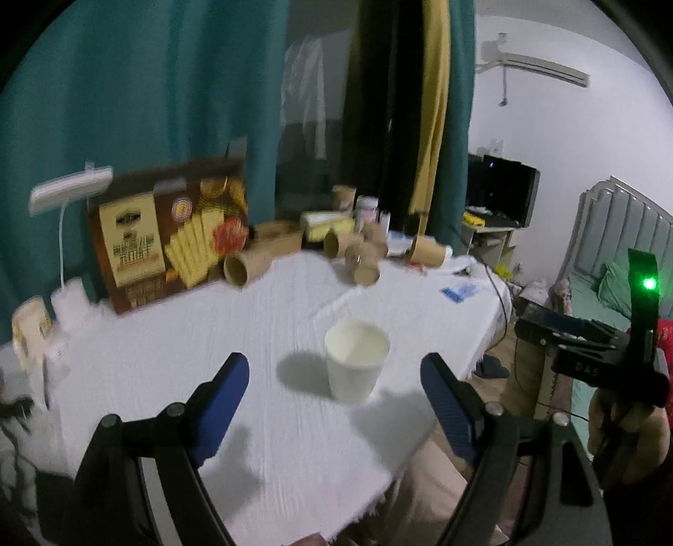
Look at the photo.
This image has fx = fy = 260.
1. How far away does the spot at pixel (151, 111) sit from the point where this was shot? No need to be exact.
It's 35 cm away.
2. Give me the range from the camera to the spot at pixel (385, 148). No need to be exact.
Somewhere near 112 cm.
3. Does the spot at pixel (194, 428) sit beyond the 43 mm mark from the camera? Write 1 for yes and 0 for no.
1
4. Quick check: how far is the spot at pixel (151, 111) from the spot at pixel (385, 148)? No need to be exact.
The distance is about 105 cm.
